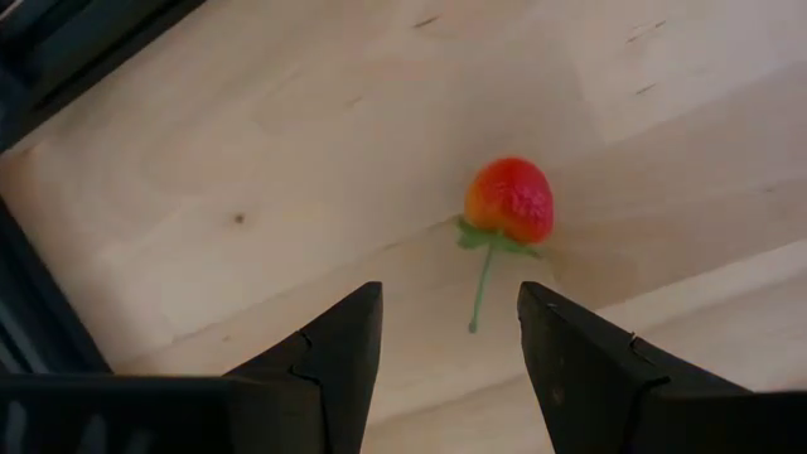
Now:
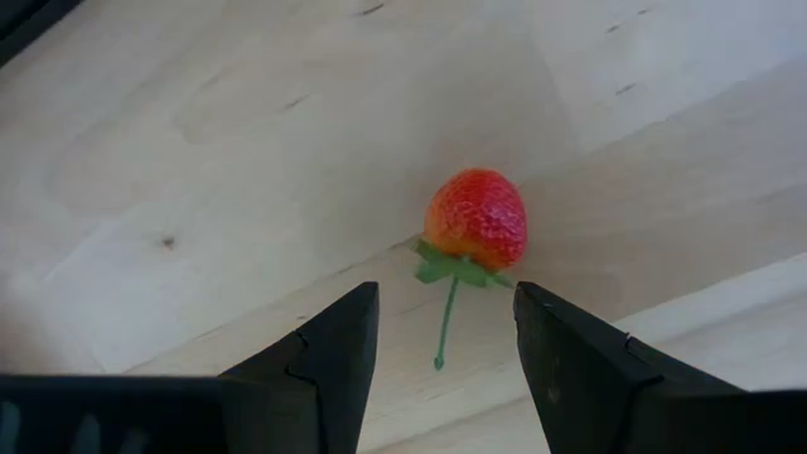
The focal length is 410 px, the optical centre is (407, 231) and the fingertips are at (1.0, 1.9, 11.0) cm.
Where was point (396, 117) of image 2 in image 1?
[441, 113]
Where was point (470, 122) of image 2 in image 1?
[506, 117]
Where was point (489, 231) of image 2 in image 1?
[521, 209]
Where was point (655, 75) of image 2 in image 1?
[670, 77]
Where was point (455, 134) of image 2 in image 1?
[493, 126]
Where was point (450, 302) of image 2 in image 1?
[485, 272]
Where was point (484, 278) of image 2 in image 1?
[516, 250]
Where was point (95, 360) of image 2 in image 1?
[164, 324]
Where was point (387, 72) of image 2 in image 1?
[435, 76]
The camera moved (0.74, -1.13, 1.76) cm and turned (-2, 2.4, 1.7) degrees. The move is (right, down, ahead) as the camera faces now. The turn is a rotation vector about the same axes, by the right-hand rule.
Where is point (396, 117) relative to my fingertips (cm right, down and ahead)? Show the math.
In image 1: (441, 113)
Lens distortion: small
Corrected for the turn = (441, 113) rotated by (2, -2.4, -1.7) degrees = (420, 97)
Disparity in x = 420 - 396 = 24 px
Pixels from centre = 420 - 407 = 13 px
Depth = (focal length × move right - pixels from centre × move ahead) / disparity = (410 × 0.74 - 13 × 1.76) / 24 = (303.4 - 22.88) / 24 = 280.52 / 24 = 11.7 cm
Right of the camera = (x - centre x) × depth / focal length = (396 - 407) × 11.7 / 410 = -0.3 cm
Down from the camera = (y - centre y) × depth / focal length = (117 - 231) × 11.7 / 410 = -3.3 cm
From the fingertips = (right, down, depth) - fingertips = (-0.3, -3.3, 11.7) - (1.0, 1.9, 11.0) = (-1.3, -5.2, 0.7) cm
Would the fingertips close on that exact spot? no
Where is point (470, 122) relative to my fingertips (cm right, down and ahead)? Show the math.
In image 1: (506, 117)
Lens distortion: small
Corrected for the turn = (506, 117) rotated by (2, -2.4, -1.7) degrees = (485, 100)
Disparity in y = 100 - 122 = -22 px
Pixels from centre = 100 - 231 = -131 px
Depth = (focal length × move down - pixels from centre × move ahead) / disparity = (410 × (-1.13) - (-131) × 1.76) / (-22) = (-463.3 - (-230.56)) / (-22) = -232.74 / (-22) = 10.6 cm
Right of the camera = (x - centre x) × depth / focal length = (470 - 407) × 10.6 / 410 = 1.6 cm
Down from the camera = (y - centre y) × depth / focal length = (122 - 231) × 10.6 / 410 = -2.8 cm
From the fingertips = (right, down, depth) - fingertips = (1.6, -2.8, 10.6) - (1.0, 1.9, 11.0) = (0.6, -4.7, -0.4) cm
Would the fingertips close on that exact spot? no
